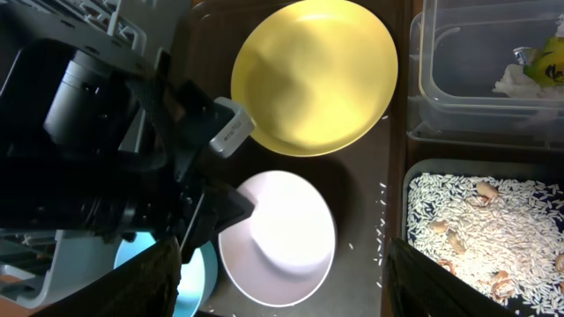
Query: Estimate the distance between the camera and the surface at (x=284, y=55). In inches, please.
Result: 13.6in
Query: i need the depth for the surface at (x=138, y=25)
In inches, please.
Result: 13.7in
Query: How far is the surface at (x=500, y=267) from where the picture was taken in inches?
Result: 9.5in
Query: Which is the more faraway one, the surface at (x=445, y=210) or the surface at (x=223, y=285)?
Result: The surface at (x=223, y=285)
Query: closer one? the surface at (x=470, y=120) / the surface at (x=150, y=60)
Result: The surface at (x=470, y=120)
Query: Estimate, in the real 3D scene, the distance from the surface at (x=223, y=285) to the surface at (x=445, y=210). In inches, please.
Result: 9.6in
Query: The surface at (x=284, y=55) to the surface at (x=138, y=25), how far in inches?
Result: 7.1in
